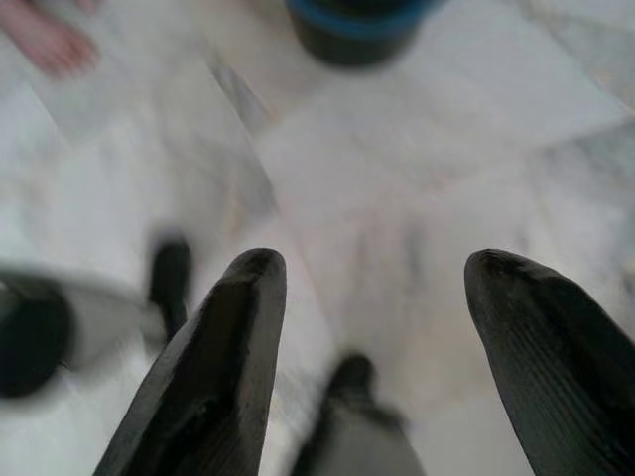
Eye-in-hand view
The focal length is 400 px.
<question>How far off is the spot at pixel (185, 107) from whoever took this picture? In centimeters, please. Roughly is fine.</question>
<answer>69 cm</answer>
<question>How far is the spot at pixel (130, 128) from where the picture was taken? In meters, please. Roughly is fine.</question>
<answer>0.70 m</answer>
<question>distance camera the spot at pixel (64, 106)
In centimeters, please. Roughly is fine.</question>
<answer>72 cm</answer>
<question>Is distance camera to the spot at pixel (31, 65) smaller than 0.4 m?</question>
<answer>no</answer>
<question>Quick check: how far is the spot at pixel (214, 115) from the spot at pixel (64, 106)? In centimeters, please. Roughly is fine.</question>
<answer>28 cm</answer>
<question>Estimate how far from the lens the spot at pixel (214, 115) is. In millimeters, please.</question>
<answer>684 mm</answer>
